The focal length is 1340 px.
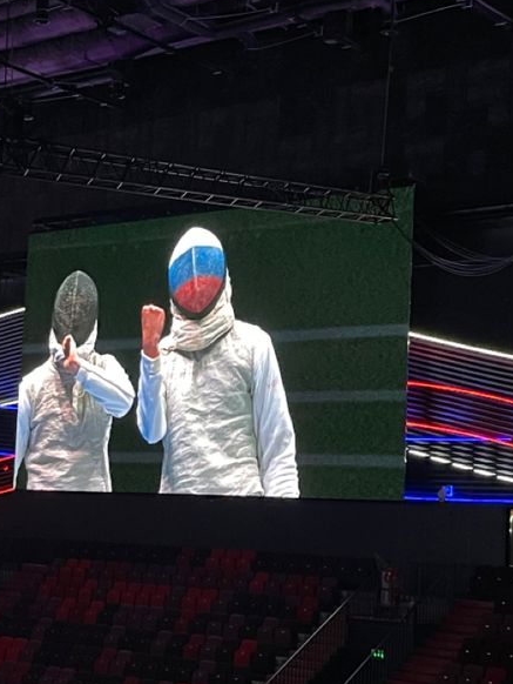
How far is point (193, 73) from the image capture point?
23.2m

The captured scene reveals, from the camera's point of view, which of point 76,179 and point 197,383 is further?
point 197,383

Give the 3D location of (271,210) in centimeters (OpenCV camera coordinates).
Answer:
(23, -199, 2045)

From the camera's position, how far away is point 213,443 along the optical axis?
2132cm

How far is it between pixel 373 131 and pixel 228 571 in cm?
749

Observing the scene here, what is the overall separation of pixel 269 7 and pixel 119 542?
972 centimetres

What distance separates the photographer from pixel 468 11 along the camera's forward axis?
20298 mm

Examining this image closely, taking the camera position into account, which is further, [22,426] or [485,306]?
[22,426]

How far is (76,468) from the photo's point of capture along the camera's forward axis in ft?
75.3

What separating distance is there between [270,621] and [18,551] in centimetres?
616

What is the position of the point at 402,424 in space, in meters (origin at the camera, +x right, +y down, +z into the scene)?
(2.13, 1.21, 19.70)

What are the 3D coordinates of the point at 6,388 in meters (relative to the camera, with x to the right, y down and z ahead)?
(-4.71, 0.87, 25.02)

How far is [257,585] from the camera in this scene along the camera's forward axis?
21.4m

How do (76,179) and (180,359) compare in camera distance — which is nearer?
(76,179)

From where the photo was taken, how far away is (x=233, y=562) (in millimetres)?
22132

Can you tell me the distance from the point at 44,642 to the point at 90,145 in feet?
29.2

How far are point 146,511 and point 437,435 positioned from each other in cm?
624

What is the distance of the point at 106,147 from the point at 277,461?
703 cm

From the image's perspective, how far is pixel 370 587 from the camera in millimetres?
20527

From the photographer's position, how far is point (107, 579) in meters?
23.2

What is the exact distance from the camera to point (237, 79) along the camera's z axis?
22667 millimetres
